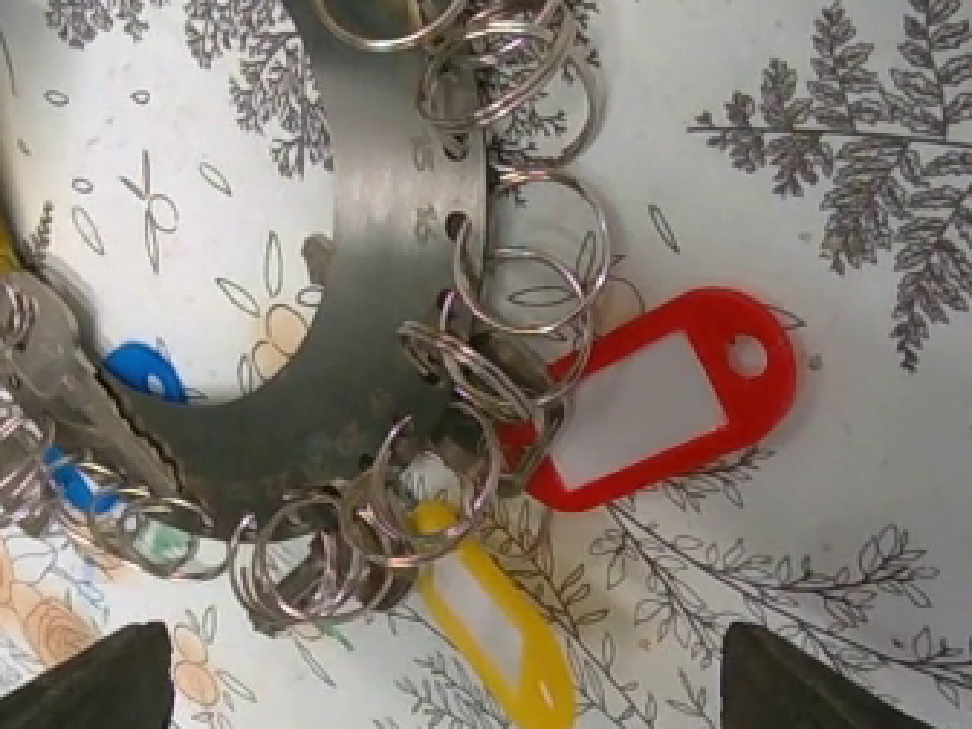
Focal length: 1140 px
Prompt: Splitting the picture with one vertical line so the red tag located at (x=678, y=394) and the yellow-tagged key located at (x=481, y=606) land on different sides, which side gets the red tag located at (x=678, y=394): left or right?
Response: right

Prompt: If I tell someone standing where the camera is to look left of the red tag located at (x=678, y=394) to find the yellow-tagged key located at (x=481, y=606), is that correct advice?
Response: yes

